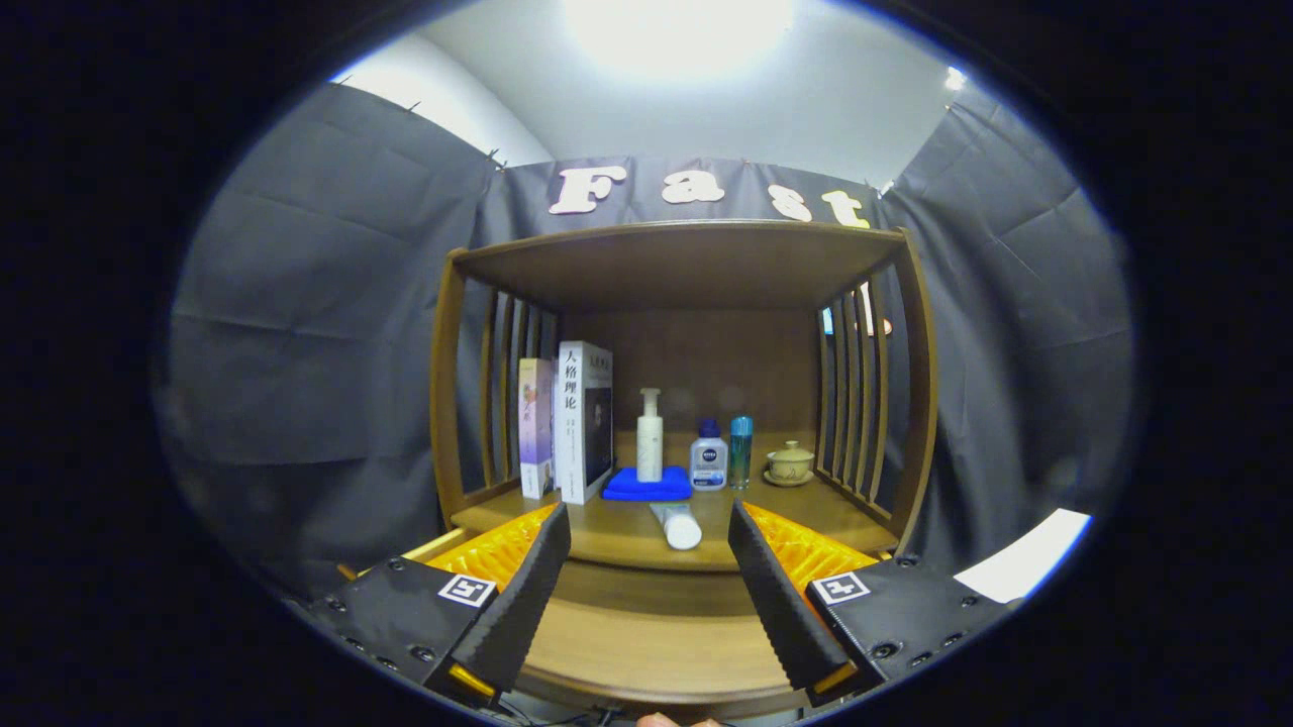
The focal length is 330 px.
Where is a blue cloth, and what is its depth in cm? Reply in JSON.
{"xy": [630, 491], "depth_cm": 45.8}
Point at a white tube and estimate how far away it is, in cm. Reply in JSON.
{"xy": [675, 518], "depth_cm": 32.8}
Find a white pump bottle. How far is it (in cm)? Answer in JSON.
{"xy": [649, 422], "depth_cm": 52.3}
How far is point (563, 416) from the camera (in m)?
0.44
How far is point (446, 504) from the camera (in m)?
0.32
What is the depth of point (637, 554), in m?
0.29
